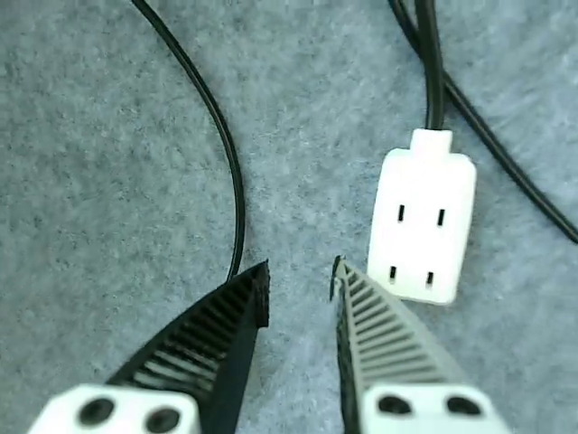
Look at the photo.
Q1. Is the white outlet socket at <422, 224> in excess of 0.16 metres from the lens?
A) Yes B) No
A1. B

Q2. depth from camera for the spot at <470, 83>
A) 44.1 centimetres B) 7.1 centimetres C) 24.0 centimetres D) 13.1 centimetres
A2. D

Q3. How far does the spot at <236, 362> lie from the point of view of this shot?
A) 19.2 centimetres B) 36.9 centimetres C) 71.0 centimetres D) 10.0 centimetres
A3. D

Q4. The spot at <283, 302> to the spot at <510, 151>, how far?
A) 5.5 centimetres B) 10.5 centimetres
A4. B

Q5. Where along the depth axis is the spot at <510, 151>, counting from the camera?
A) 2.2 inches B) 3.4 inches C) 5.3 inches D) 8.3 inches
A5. C

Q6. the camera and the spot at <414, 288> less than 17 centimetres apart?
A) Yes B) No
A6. A

